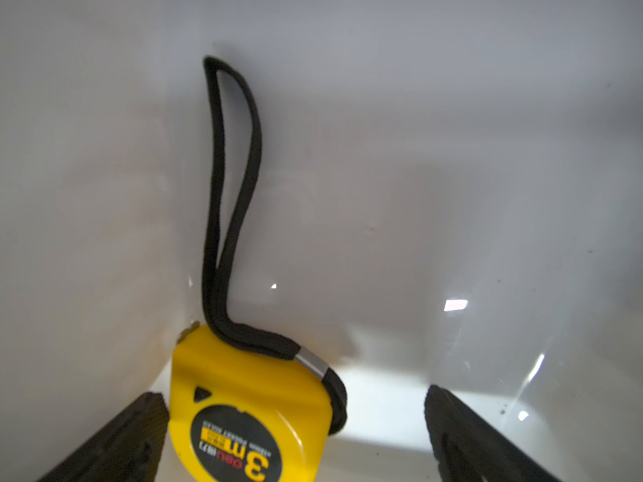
**Question:** Report the depth value at the tape measure at x=248, y=417.
**Answer:** It's about 85 millimetres away.

**Question:** How far is it from the tape measure at x=248, y=417 over to pixel x=258, y=58?
**Answer:** ~102 millimetres

**Question:** Pick the farther one: pixel x=472, y=38 or pixel x=319, y=373.
**Answer:** That's pixel x=319, y=373.

**Question:** Give me the direct distance from pixel x=319, y=373 to pixel x=343, y=138.
**Answer:** Close to 74 millimetres.

**Question:** Based on this photo, what's the distance between pixel x=472, y=38 and pixel x=307, y=391?
**Answer:** I get 103 millimetres.

**Question:** Tell me the distance from the viewpoint to pixel x=599, y=318.
**Answer:** Approximately 93 millimetres.

**Question:** depth of pixel x=292, y=64
**Answer:** I'd say 76 millimetres.

